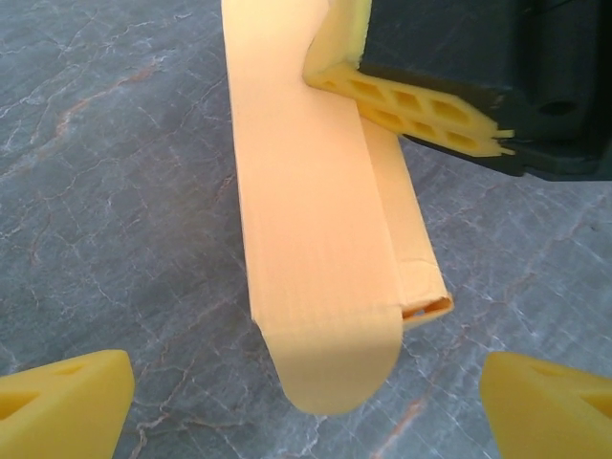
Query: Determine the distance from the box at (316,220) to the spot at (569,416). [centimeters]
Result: 6.8 centimeters
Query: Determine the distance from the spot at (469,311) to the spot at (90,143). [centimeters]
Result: 24.7 centimeters
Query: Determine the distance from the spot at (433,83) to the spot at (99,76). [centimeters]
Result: 24.6 centimeters
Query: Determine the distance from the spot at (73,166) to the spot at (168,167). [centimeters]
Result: 5.4 centimeters
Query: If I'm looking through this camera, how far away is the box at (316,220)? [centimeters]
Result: 10.4 centimeters
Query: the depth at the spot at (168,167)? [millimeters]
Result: 228 millimeters
